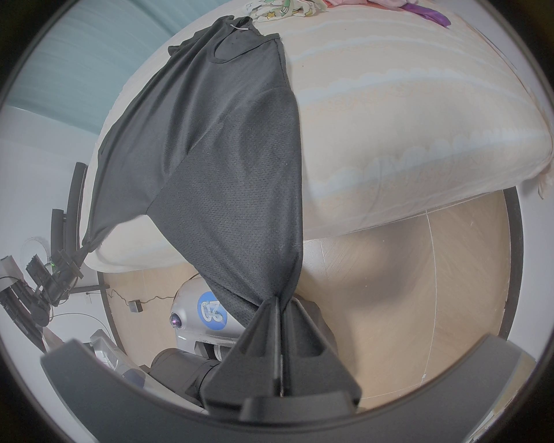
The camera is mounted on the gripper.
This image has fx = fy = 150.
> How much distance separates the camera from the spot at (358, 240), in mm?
443
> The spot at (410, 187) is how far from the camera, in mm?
97
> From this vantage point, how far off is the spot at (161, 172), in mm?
142
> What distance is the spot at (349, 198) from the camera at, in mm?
109
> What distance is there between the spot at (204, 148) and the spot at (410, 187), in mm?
184
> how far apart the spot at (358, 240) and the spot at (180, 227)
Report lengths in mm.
477
